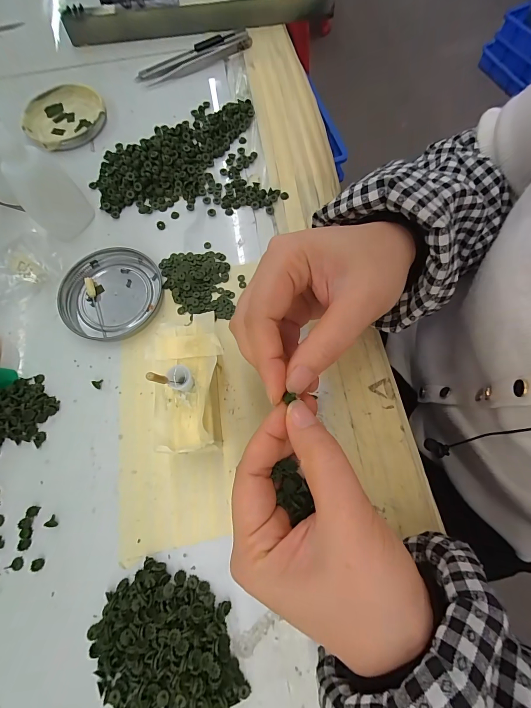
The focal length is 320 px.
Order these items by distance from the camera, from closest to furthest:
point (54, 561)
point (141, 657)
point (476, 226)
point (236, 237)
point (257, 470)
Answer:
point (257, 470), point (141, 657), point (54, 561), point (476, 226), point (236, 237)

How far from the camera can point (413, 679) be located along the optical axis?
0.363 feet

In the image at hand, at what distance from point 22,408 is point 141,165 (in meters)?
0.22

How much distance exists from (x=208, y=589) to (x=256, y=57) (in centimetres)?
47.7

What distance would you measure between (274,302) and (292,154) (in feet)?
0.67

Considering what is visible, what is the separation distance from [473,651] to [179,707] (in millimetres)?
152

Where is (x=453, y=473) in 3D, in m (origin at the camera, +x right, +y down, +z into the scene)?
(0.195, 0.124, 0.334)

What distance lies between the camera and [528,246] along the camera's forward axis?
0.629 ft

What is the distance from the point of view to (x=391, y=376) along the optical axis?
230 millimetres

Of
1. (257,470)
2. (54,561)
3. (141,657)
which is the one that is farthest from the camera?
(54,561)

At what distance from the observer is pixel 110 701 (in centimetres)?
17.1

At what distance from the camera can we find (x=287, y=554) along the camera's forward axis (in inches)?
5.37

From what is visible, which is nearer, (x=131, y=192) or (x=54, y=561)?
(x=54, y=561)

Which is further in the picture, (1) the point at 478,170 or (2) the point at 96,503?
(1) the point at 478,170

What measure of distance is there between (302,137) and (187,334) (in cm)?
22.5

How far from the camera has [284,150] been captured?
0.29m

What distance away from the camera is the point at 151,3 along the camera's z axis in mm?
335

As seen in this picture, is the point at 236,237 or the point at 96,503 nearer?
the point at 96,503

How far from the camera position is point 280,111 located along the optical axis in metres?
0.31

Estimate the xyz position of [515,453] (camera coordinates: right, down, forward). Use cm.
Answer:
(15.8, 6.3, 20.4)

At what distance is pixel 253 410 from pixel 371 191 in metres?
0.16

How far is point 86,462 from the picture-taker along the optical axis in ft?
0.71

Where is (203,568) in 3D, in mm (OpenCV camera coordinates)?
(-38, 132, 196)
